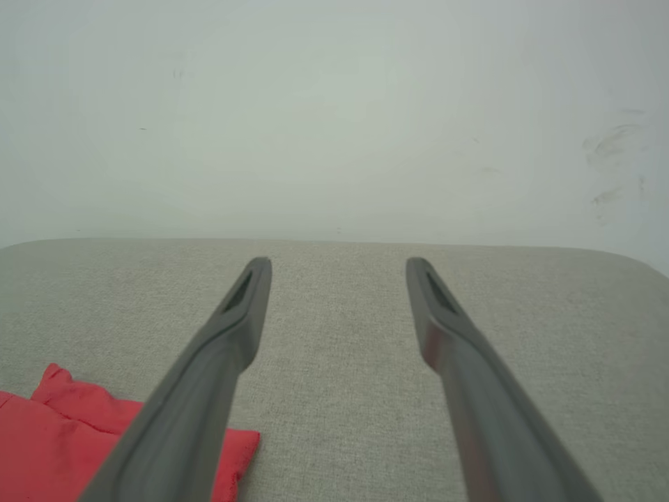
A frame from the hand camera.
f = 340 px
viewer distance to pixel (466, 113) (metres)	0.561
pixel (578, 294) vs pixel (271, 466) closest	pixel (271, 466)
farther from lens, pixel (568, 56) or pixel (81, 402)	pixel (568, 56)
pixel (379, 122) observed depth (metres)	0.589
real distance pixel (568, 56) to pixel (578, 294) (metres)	0.375
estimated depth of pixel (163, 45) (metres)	0.587
